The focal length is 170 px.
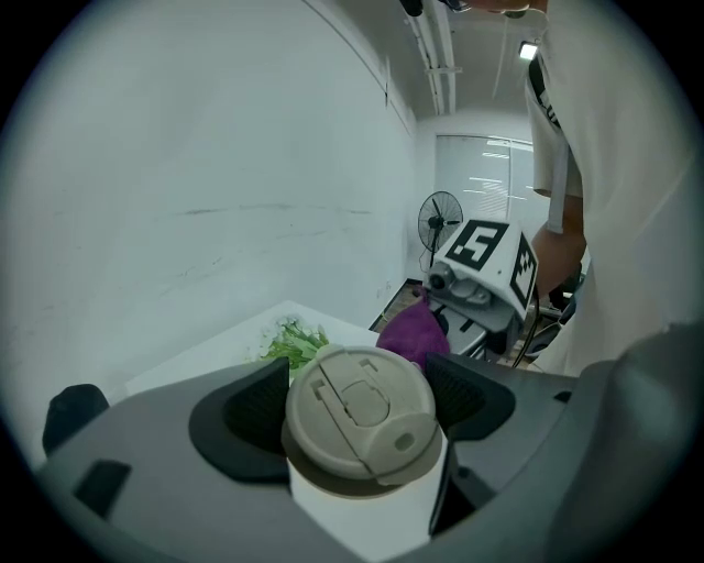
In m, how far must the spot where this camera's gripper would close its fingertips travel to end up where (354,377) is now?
0.028

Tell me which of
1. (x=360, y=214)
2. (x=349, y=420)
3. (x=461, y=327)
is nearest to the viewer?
(x=349, y=420)

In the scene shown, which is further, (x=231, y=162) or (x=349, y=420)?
(x=231, y=162)

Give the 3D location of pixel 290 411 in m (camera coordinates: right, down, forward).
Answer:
(-0.033, 0.070, 0.070)

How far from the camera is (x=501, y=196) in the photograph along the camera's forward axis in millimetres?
1681

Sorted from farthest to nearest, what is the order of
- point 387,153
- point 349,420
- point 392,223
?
1. point 392,223
2. point 387,153
3. point 349,420

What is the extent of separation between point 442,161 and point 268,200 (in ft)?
8.277

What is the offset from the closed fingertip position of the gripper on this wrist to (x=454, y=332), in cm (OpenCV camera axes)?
(7.5, -0.8, 1.2)

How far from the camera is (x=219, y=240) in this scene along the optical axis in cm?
35.2

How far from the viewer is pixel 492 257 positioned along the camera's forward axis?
10.6 centimetres

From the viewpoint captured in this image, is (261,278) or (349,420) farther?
(261,278)

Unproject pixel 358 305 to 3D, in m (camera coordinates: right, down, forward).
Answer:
(0.023, 0.185, 1.134)

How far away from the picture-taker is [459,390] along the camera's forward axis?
2.49 inches

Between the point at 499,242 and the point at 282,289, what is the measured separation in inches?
23.19

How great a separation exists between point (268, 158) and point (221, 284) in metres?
0.398

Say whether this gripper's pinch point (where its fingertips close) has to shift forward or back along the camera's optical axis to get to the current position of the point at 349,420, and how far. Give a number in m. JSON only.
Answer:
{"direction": "back", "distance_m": 0.043}

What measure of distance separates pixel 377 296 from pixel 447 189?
6.117 ft

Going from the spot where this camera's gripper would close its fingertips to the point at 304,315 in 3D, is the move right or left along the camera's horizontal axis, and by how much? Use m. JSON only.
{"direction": "left", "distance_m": 0.154}

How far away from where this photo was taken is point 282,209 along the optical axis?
0.503 m

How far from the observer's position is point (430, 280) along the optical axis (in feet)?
0.514

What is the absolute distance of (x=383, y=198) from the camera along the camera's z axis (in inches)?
48.37

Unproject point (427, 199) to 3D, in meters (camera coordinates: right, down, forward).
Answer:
(0.820, -0.892, 1.685)

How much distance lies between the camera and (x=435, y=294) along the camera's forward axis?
159 millimetres

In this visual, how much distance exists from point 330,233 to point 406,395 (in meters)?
0.738

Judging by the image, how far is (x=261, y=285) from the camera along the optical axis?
1.578 feet

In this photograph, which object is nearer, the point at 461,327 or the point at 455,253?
the point at 461,327

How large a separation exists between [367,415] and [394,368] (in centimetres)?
3.0
